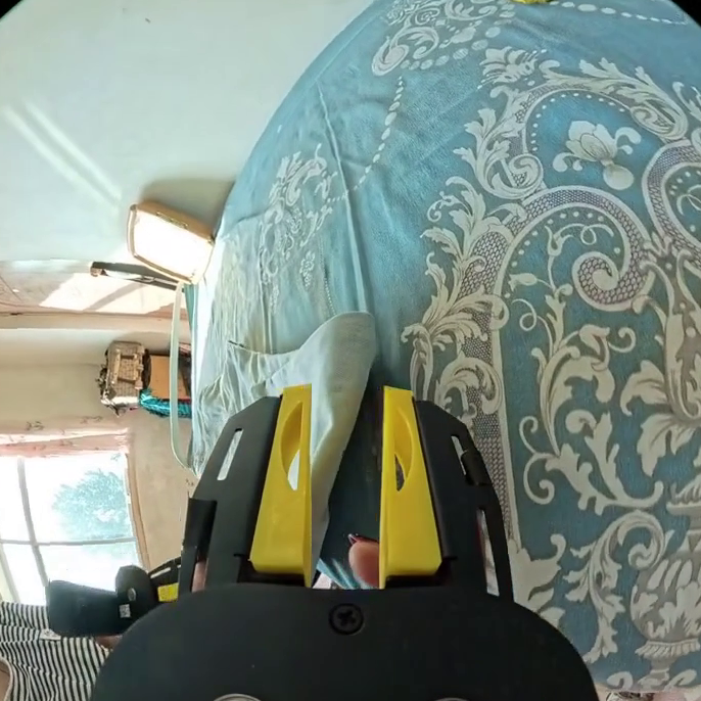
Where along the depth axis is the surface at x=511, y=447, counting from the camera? 21.0cm
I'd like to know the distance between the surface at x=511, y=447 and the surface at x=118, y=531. 558.8cm
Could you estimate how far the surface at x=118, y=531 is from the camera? 309.1cm
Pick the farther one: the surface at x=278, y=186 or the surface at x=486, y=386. The surface at x=278, y=186
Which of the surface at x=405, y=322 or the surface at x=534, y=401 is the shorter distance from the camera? The surface at x=534, y=401
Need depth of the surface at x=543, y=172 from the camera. 20.9cm
